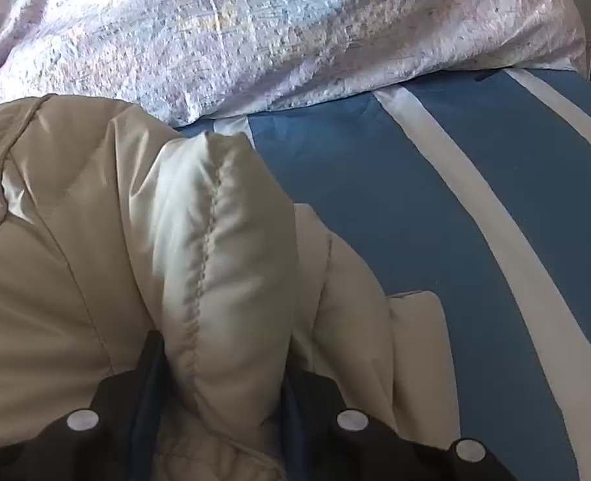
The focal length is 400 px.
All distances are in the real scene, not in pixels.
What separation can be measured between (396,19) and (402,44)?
2.2cm

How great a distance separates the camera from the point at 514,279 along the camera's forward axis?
16.1cm

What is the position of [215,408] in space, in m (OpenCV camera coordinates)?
(-0.018, 0.040, 0.088)

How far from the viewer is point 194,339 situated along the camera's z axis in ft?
0.299

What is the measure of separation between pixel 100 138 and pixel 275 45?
0.174 meters

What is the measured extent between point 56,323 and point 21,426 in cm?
3.3

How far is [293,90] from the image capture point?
0.947 ft

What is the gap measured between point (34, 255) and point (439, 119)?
0.254m

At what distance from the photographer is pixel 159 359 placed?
0.092 meters

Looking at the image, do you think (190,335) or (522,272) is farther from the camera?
(522,272)

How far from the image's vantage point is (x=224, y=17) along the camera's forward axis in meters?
0.246

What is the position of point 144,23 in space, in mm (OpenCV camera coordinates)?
(-103, -160, 246)

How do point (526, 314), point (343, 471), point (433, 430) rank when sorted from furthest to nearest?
point (526, 314) > point (433, 430) > point (343, 471)

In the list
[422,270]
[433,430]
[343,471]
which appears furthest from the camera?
[422,270]

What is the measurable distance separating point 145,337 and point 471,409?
11.6cm

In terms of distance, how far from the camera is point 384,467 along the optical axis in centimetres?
6.4

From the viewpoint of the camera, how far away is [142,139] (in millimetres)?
125

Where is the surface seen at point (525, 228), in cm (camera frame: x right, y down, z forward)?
(11.7, -0.7, 17.9)

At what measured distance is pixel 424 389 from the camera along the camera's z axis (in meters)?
0.122

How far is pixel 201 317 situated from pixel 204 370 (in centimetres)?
1.3

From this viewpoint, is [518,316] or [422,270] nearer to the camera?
[518,316]

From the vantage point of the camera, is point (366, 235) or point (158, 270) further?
point (366, 235)

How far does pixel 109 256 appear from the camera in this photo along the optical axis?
0.110m
